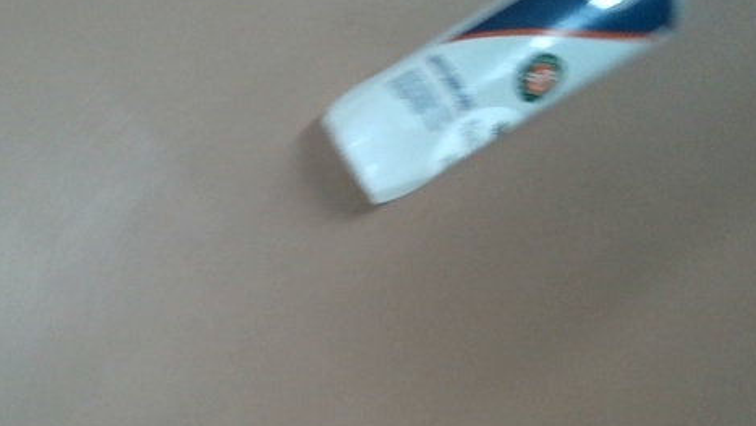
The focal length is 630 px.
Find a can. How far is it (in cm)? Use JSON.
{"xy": [606, 4], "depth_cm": 35.4}
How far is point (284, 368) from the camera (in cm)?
47.4
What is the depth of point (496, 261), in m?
0.46
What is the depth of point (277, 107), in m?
0.43
